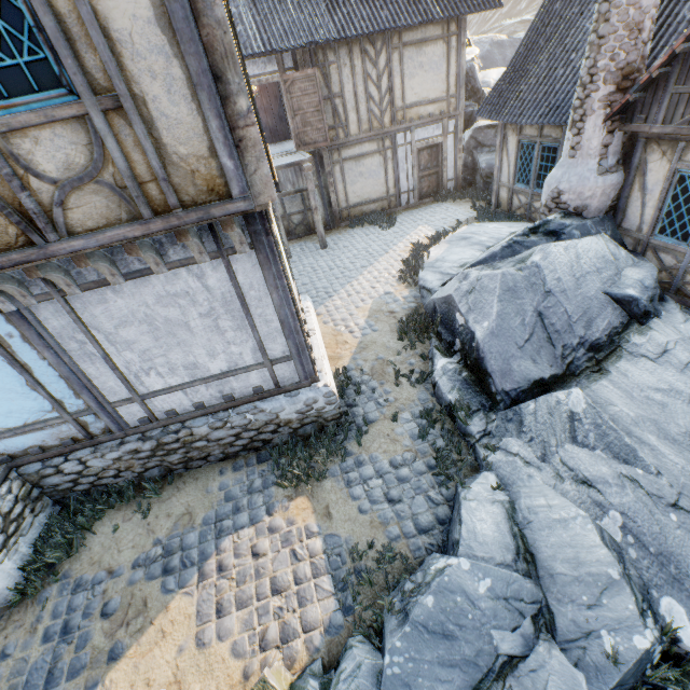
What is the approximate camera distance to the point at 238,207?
3.37 meters

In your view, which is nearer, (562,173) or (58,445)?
(58,445)

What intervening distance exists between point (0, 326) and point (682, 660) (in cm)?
813

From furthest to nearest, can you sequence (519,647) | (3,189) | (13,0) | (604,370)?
(604,370)
(519,647)
(3,189)
(13,0)

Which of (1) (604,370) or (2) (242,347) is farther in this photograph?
(1) (604,370)

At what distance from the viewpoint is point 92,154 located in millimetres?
2943

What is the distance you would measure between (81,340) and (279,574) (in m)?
3.98

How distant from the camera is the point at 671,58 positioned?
5.82 meters

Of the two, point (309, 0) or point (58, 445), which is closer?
point (58, 445)

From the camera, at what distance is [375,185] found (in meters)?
14.1

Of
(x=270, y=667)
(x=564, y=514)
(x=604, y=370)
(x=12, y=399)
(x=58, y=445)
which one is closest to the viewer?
(x=270, y=667)

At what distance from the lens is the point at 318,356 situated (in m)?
6.27

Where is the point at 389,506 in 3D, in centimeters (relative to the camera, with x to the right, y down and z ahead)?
(64, 230, 491)

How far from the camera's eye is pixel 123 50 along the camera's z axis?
2.62 m

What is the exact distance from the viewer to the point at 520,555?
399cm

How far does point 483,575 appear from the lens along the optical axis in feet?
12.4

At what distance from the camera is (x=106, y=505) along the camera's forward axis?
5590 millimetres

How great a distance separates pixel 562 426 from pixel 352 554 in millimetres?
3476

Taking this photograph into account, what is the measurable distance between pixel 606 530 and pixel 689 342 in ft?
14.4

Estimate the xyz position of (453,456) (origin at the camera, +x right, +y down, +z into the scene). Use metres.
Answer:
(1.68, 1.73, 5.35)

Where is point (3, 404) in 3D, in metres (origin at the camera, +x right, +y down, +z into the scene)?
(-4.72, 0.83, 4.77)

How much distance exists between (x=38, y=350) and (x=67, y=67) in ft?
11.2

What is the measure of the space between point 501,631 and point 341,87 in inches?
572
